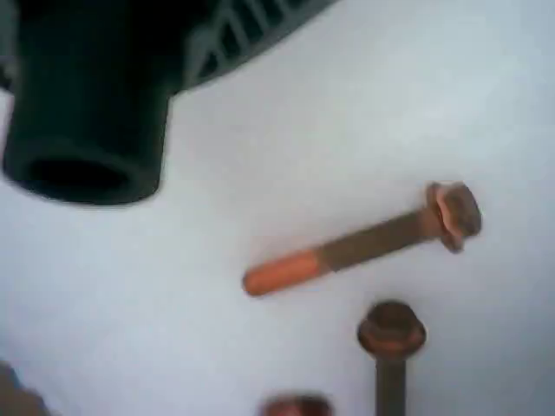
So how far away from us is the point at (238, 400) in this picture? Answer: Roughly 214 mm.
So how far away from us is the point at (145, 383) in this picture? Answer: Roughly 209 mm.
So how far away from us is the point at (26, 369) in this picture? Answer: Roughly 198 mm.
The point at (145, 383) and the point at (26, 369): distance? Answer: Approximately 59 mm.
